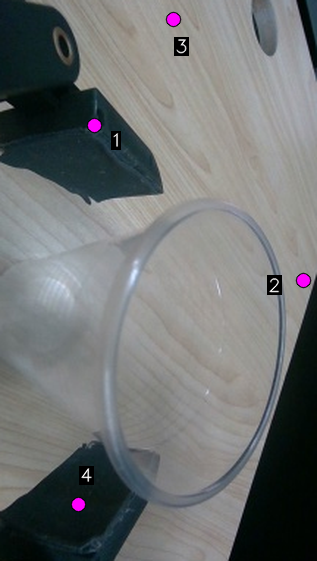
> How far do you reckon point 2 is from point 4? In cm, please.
Approximately 34.9 centimeters.
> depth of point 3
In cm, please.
Approximately 20.2 centimeters.
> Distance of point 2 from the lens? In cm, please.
Approximately 36.5 centimeters.
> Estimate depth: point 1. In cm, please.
Approximately 6.4 centimeters.
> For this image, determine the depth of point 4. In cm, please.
Approximately 7.3 centimeters.
